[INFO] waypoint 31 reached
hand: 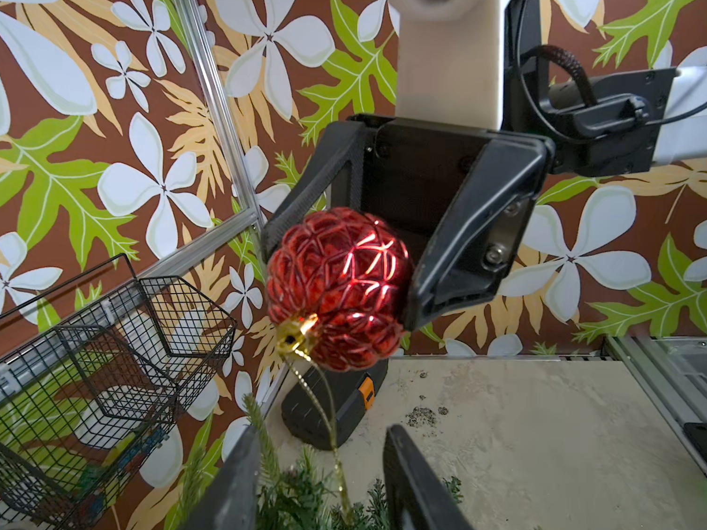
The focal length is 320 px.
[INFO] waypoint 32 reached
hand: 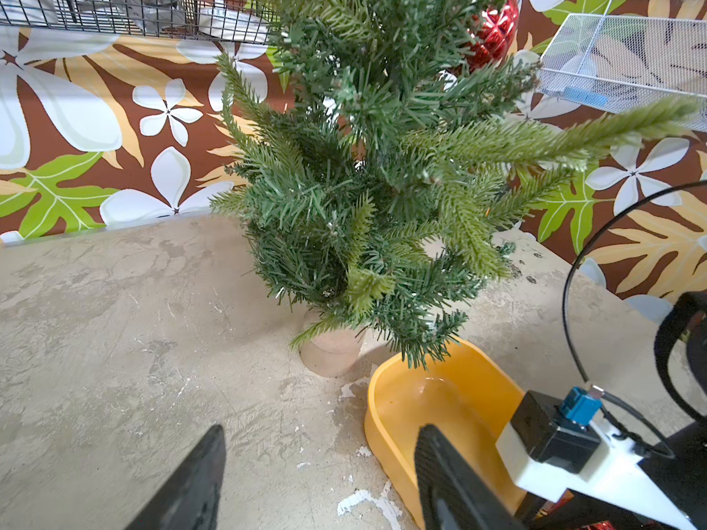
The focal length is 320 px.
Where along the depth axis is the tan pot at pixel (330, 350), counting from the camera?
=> 0.354 metres
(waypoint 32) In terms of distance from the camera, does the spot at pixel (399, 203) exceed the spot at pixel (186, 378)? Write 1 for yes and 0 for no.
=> 0
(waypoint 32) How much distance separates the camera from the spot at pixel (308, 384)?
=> 0.368 metres
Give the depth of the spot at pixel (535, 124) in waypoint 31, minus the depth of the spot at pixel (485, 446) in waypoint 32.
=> -0.148 metres
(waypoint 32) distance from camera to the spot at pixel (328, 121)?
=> 0.213 metres
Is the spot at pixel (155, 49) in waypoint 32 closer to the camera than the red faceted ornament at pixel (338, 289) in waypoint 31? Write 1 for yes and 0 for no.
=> 0
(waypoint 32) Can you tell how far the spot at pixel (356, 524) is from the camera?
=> 0.285 metres
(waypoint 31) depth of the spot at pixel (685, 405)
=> 0.563 metres
